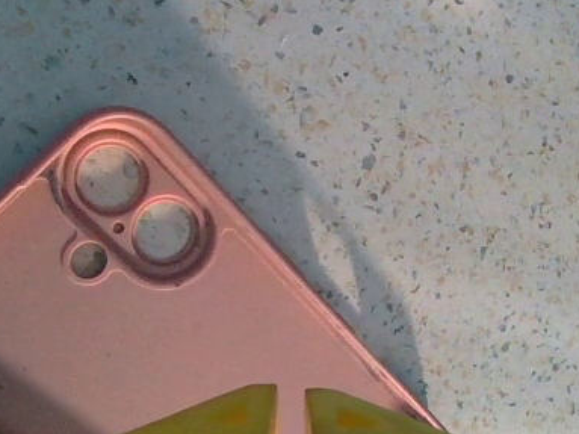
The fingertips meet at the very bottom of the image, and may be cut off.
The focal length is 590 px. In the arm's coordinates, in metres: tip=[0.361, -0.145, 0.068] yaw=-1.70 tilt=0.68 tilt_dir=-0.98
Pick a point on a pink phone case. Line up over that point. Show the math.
Pink phone case: at (102, 295)
Going straight down, the gripper lands at: (171, 336)
Error right in the image ≈ -0.017 m
Error up in the image ≈ 0.011 m
Image right, in the arm's axes = (cos(yaw), sin(yaw)) = (cos(-1.70), sin(-1.70)) = (-0.129, -0.992)
Image up, in the arm's axes = (-sin(yaw), cos(yaw)) = (0.992, -0.129)
Move = error right * image right + error up * image up = -0.017 * (-0.129, -0.992) + 0.011 * (0.992, -0.129) = (0.013, 0.015) m
Goal = tip + move = (0.361, -0.145) + (0.013, 0.015) = (0.374, -0.130) m
Length of the move = sqrt(0.013^2 + 0.015^2) = 0.01985 m
Already lined up (within 0.02 m)? 0.01985 < 0.02, so yes
